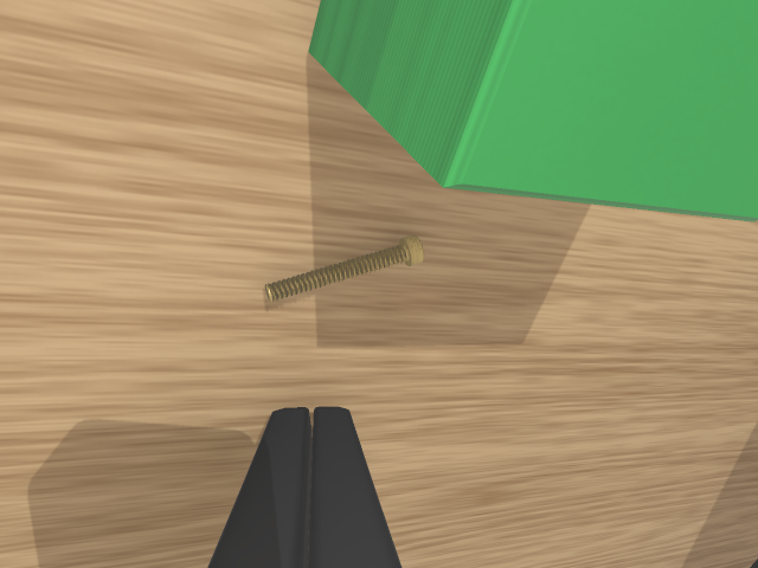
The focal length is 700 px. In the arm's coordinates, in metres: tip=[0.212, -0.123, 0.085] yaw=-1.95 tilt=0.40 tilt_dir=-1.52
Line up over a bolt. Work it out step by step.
Bolt: pixel (348, 269)
Going straight down, the gripper lands at: (307, 408)
Error right in the image ≈ 0.008 m
Error up in the image ≈ 0.031 m
Image right, in the arm's axes = (cos(yaw), sin(yaw)) = (cos(-1.95), sin(-1.95)) = (-0.370, -0.929)
Image up, in the arm's axes = (-sin(yaw), cos(yaw)) = (0.929, -0.370)
Move = error right × image right + error up × image up = 0.008 × (-0.370, -0.929) + 0.031 × (0.929, -0.370) = (0.026, -0.019) m
Goal = tip + move = (0.212, -0.123) + (0.026, -0.019) = (0.238, -0.142) m
Distance to move = √(0.026² + (-0.019)²) = 0.032 m
Already lined up (within 0.02 m)? 0.032 ≥ 0.02, so no
